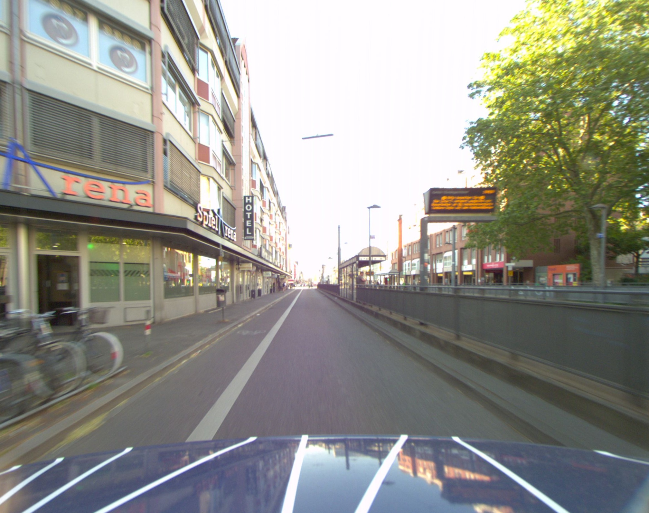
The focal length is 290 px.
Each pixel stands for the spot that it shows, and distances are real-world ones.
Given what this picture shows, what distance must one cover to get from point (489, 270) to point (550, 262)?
6233 mm

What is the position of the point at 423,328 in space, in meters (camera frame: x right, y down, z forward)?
(2.24, 1.68, 6.76)

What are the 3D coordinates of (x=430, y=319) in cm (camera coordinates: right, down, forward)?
(228, 140, 642)

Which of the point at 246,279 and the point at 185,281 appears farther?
the point at 246,279

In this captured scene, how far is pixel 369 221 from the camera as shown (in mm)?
13580

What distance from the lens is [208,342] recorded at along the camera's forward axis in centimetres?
752

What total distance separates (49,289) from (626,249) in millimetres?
42534

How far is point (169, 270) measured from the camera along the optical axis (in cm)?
1060

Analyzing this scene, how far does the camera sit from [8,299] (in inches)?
272

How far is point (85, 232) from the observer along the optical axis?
7.71 meters

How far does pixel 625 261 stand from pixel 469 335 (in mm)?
44815

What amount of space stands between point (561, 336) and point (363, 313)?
1020cm

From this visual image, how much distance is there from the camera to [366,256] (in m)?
16.2

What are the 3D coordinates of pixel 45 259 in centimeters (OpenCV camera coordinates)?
(-765, 6, 756)

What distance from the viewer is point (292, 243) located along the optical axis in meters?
70.6

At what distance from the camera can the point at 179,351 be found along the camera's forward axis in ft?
21.3

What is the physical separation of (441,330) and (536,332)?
2.48m

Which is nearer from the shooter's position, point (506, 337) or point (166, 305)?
point (506, 337)

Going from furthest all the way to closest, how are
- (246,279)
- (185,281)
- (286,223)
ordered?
(286,223) > (246,279) > (185,281)

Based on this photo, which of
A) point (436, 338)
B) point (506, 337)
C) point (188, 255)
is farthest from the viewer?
point (188, 255)

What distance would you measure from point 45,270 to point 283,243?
171 feet

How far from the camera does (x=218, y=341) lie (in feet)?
26.4

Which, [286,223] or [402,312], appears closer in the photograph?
[402,312]
